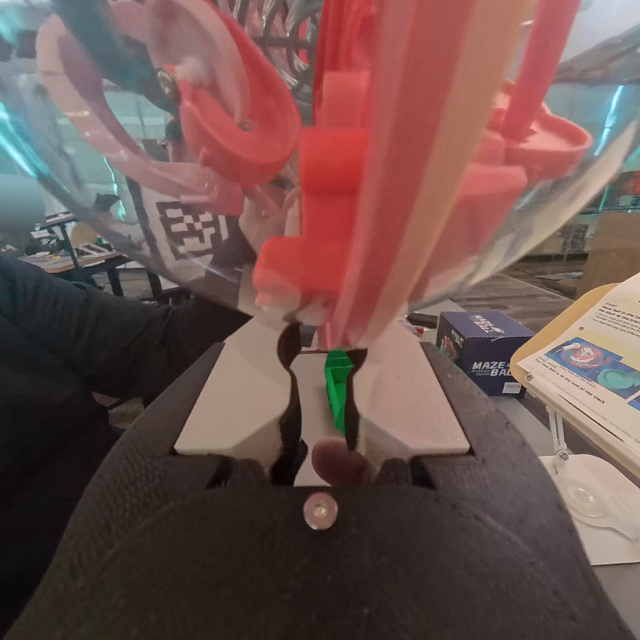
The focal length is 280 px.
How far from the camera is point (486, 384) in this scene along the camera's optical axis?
68.8cm

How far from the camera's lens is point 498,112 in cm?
4.3

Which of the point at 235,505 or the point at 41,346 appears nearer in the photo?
the point at 235,505

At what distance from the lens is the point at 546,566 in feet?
0.152

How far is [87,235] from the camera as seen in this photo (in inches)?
104.25

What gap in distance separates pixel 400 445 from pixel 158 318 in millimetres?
453

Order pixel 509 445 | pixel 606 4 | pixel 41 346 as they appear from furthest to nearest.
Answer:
1. pixel 41 346
2. pixel 509 445
3. pixel 606 4

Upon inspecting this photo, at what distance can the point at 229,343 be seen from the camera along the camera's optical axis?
9.3cm

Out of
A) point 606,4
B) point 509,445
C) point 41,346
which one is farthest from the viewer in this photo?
point 41,346

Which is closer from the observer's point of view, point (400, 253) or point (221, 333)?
point (400, 253)

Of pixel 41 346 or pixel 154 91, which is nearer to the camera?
pixel 154 91

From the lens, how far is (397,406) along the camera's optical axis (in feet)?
0.240

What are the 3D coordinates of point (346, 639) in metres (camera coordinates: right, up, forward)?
(0.004, -0.041, 0.038)

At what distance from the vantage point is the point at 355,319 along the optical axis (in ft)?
0.198

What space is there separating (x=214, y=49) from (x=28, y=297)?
1.418 ft

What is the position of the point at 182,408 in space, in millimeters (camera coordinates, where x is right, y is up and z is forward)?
(-34, -22, 73)

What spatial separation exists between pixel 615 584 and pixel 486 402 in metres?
0.537

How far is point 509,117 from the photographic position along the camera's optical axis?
0.043m

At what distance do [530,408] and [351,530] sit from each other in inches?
31.49

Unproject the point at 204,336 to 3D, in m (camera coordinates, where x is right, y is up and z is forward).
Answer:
(-0.157, -0.022, 0.392)

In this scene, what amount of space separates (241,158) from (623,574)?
0.629m

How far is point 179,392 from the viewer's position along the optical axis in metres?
0.076
